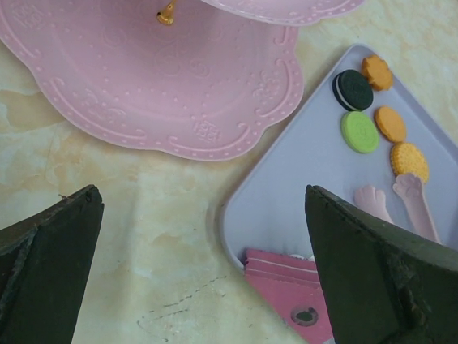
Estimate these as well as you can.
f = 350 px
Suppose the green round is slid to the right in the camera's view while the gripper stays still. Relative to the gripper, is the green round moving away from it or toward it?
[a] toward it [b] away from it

[b] away from it

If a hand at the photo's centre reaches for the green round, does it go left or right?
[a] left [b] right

[b] right

